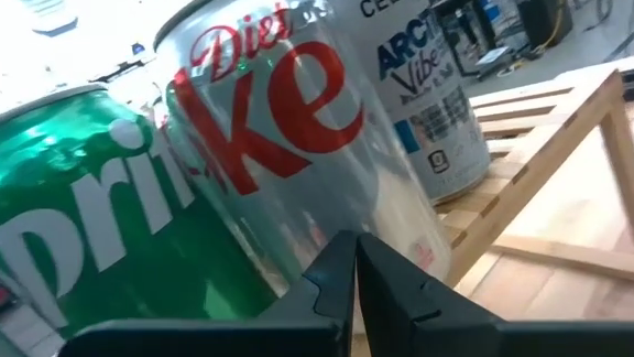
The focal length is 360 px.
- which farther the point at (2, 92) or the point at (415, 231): the point at (2, 92)
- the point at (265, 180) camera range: 107 millimetres
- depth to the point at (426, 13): 157 millimetres
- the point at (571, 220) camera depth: 351 millimetres
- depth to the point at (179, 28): 108 millimetres
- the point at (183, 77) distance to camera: 105 millimetres
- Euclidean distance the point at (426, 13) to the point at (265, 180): 109 millimetres
